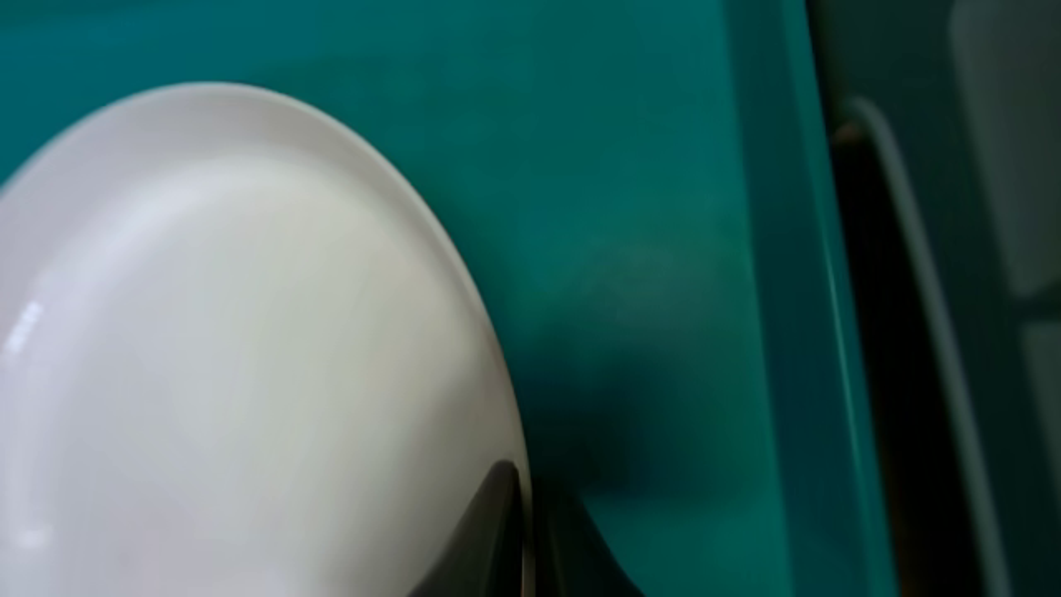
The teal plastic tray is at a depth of 13.6 cm.
